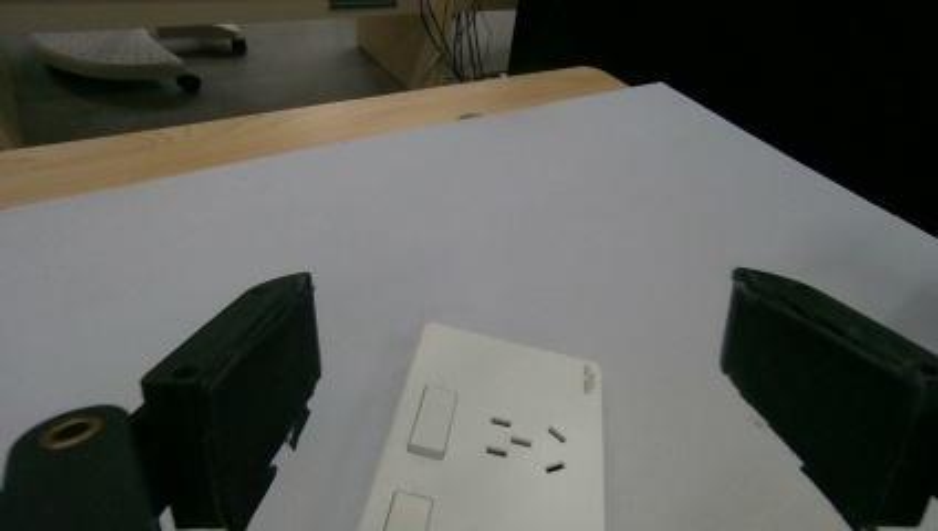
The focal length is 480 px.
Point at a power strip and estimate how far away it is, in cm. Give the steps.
Location: (487, 443)
Endpoints: (392, 427), (600, 427)
Apparent size = 600 - 392 = 208 px
Actual size ≈ 8.6 cm
Distance from the camera = focal length · actual size / apparent size = 480 · 8.6 / 208 = 19.8 cm
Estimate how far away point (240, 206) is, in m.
0.30
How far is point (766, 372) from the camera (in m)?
0.08
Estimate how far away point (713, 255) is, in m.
0.34
